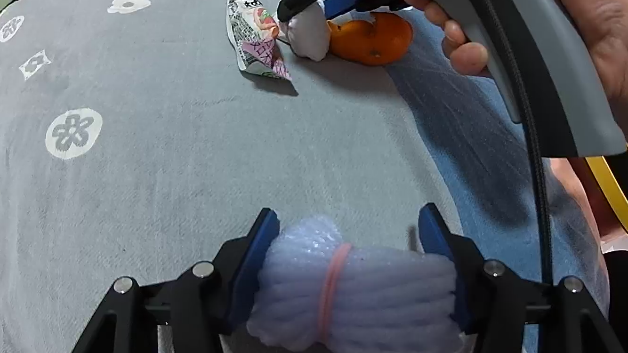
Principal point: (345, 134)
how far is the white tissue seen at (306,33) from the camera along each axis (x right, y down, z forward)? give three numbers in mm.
[-29, -77, 196]
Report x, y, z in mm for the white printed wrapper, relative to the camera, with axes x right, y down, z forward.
[-70, -84, 194]
